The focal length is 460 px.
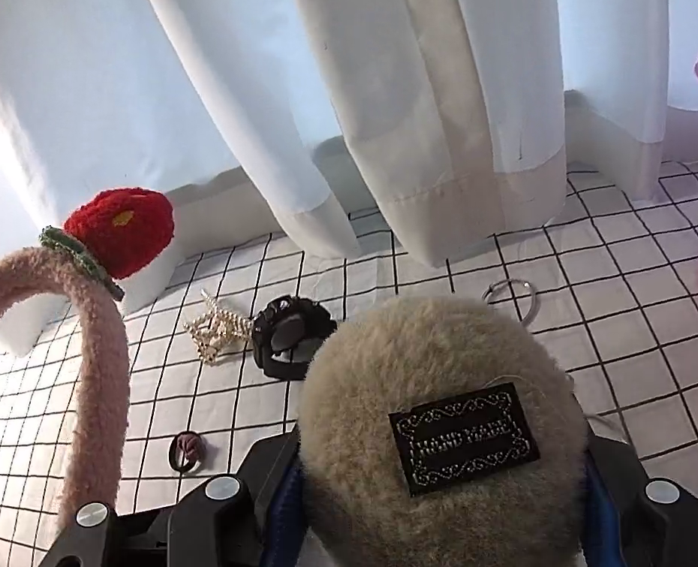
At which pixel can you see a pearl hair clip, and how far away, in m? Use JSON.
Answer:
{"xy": [218, 334], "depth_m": 0.428}

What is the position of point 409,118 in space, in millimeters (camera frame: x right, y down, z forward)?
(44, -129, 343)

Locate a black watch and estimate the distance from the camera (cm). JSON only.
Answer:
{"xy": [290, 338], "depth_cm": 36.9}

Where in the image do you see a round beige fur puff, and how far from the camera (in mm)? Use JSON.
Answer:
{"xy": [440, 481], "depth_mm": 77}

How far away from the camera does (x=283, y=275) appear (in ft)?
1.55

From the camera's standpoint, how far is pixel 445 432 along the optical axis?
81 mm

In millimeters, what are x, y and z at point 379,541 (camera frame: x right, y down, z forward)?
(4, 49, 78)

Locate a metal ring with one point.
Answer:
(515, 297)

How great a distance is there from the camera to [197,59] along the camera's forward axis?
31.4cm

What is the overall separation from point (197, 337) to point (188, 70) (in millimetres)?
234

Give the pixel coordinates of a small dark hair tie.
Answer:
(188, 450)

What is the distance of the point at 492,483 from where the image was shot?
0.07 metres

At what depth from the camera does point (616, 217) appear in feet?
1.26

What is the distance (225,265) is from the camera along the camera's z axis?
0.52 metres

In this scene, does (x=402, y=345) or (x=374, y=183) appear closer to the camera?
(x=402, y=345)

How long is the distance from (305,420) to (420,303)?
36mm

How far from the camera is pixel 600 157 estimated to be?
16.40 inches

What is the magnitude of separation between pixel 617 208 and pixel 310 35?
32.2 cm

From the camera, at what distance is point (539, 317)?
33.7 centimetres

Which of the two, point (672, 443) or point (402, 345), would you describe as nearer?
point (402, 345)

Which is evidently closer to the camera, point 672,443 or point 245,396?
point 672,443

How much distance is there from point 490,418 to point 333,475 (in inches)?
1.30
